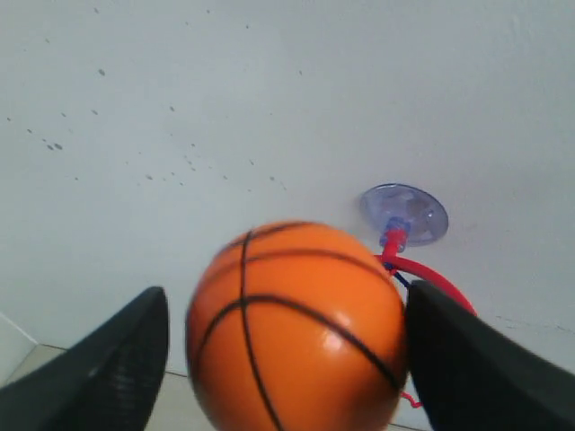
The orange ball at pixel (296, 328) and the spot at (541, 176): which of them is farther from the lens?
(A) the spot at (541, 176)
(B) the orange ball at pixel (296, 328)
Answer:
(A) the spot at (541, 176)
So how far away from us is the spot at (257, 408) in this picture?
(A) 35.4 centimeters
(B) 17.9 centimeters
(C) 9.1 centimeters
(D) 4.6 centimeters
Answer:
(C) 9.1 centimeters
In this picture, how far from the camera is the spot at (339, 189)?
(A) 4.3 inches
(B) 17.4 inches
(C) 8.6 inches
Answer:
(C) 8.6 inches
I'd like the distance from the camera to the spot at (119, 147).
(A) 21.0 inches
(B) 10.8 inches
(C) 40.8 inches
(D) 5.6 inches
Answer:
(B) 10.8 inches
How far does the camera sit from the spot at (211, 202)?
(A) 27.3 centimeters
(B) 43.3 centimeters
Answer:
(A) 27.3 centimeters
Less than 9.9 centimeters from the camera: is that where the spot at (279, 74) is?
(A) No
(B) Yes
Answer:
(A) No
